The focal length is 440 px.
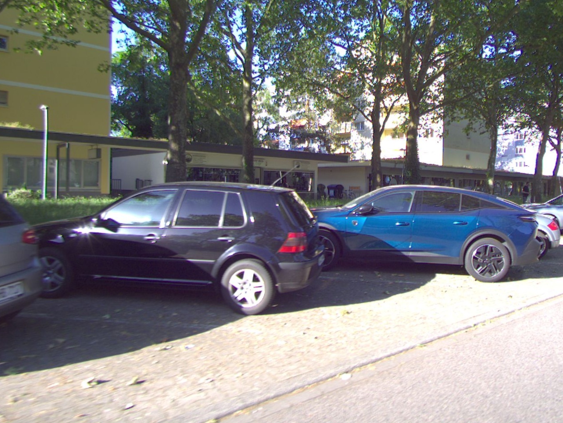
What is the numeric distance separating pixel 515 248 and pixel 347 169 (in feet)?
113

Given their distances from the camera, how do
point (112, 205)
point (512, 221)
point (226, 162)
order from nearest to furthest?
point (112, 205), point (512, 221), point (226, 162)

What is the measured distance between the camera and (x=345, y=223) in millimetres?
7393

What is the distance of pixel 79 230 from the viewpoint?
5.55 meters

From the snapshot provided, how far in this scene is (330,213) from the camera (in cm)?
744

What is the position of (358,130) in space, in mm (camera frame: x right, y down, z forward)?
(10474, -10502, 58758)

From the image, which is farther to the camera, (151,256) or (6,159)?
(6,159)

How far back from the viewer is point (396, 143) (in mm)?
53772

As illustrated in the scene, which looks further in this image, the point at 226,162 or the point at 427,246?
the point at 226,162

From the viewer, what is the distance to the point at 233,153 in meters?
29.0

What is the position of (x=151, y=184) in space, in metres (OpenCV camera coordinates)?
(-1.57, -0.32, 5.56)

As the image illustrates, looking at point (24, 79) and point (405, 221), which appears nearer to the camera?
point (405, 221)

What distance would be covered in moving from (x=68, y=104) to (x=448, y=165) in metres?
34.1

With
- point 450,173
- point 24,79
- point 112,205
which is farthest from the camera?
point 450,173

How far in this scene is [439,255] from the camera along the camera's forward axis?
280 inches

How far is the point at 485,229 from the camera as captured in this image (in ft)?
22.7

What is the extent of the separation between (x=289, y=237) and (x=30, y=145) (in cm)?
2442

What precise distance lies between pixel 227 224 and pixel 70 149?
24.1 m

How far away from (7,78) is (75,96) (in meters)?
3.23

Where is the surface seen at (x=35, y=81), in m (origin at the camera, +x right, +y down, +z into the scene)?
(-13.32, -6.80, 24.94)

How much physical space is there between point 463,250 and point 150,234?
480 centimetres

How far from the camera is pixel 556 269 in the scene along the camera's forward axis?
25.9 feet

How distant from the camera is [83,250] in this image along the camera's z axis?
18.1ft
